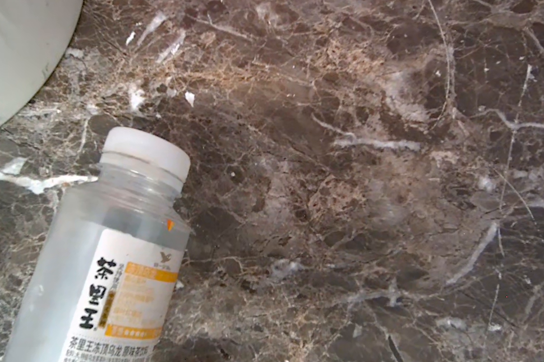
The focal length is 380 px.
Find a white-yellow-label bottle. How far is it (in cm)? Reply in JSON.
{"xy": [100, 291], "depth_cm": 14.1}
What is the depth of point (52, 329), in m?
0.14
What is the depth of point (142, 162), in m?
0.16
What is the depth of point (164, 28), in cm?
22.0
